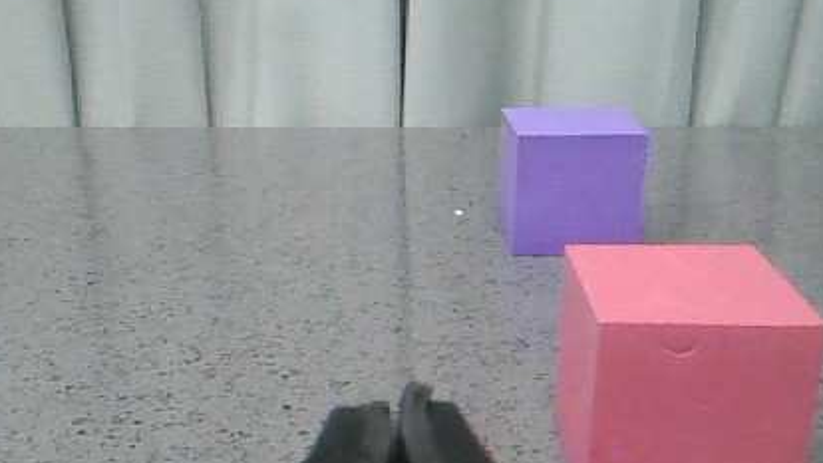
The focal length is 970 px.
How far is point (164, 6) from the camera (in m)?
0.690
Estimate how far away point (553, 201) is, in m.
0.456
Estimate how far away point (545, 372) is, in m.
0.352
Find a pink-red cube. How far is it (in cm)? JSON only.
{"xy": [692, 346], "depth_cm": 25.2}
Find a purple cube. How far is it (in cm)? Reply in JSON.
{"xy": [573, 161], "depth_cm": 44.9}
